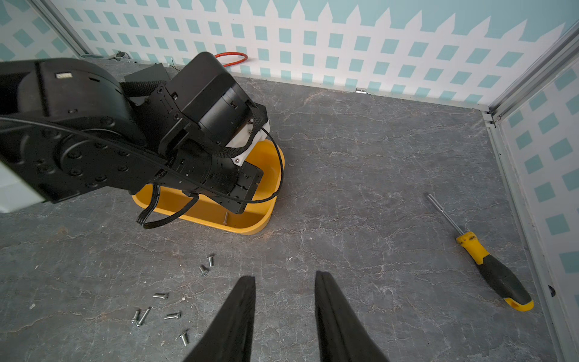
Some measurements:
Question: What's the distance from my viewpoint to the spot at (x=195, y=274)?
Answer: 33.4 centimetres

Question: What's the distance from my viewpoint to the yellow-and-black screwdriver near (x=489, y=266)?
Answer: 30.9 centimetres

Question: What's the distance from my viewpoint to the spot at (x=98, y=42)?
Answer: 62.5 centimetres

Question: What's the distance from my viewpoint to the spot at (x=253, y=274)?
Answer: 33.2 centimetres

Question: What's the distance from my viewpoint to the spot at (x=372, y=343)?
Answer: 6.2 centimetres

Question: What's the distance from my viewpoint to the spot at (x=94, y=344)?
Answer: 29.4 centimetres

